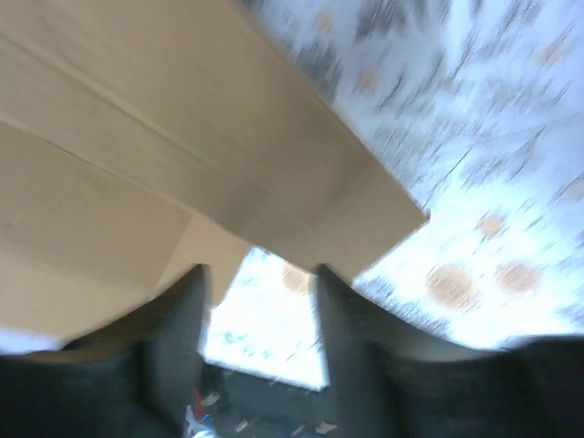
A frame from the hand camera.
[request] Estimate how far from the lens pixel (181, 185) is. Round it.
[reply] 14 centimetres
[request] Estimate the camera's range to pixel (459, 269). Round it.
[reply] 28 centimetres
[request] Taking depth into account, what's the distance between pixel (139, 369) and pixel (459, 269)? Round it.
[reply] 26 centimetres
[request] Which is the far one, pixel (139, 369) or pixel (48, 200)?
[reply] pixel (48, 200)
